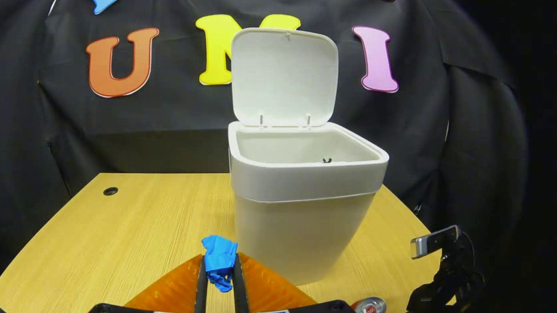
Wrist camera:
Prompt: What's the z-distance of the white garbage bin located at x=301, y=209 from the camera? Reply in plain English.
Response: The white garbage bin located at x=301, y=209 is at a depth of 0.225m.

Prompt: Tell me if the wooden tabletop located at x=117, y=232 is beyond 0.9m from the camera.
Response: no

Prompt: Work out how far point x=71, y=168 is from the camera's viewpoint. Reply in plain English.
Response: The distance between the camera and point x=71, y=168 comes out to 0.552m.

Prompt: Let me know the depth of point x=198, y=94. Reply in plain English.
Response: The z-distance from the camera to point x=198, y=94 is 0.596m.

